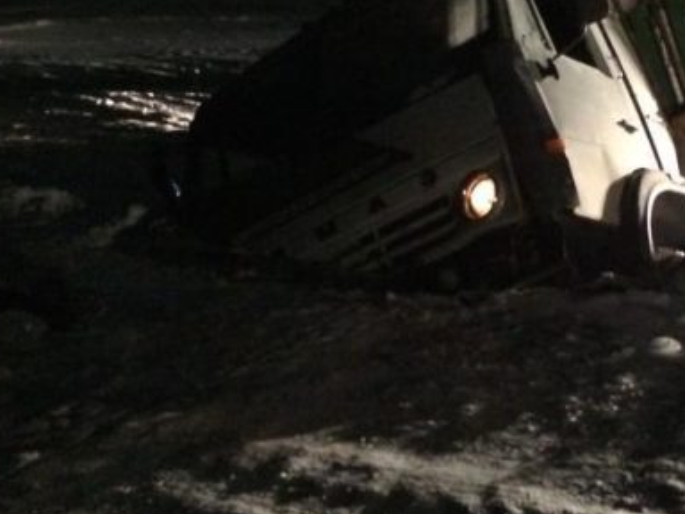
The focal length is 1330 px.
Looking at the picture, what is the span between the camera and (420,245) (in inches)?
245

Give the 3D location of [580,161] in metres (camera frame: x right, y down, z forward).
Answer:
(1.14, -0.46, 6.29)

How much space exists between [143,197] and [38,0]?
2186 cm

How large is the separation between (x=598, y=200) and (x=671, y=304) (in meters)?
0.63

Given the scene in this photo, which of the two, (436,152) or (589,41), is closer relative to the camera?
(436,152)

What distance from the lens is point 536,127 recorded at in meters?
6.06

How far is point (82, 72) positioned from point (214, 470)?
13808 millimetres

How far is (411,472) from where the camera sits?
4627 mm

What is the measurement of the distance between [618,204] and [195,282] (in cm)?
225

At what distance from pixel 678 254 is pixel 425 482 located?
286 centimetres

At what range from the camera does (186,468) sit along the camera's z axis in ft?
15.8

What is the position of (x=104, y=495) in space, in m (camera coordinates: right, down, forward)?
(-0.80, 0.80, 4.65)

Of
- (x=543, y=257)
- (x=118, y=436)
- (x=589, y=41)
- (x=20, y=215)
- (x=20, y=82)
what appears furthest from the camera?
(x=20, y=82)

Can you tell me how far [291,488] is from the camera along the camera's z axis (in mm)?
4584

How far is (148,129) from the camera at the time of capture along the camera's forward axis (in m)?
13.1

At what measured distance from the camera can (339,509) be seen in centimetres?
437

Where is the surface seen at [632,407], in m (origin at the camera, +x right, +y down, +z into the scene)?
(1.11, 0.58, 5.04)

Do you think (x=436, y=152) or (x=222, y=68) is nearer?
(x=436, y=152)

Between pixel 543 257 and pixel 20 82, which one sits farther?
pixel 20 82

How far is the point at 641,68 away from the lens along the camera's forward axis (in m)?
8.21

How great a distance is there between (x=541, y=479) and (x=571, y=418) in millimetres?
568

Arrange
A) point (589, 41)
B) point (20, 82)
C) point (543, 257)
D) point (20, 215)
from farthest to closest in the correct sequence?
point (20, 82), point (20, 215), point (589, 41), point (543, 257)

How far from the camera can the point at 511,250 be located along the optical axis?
242 inches
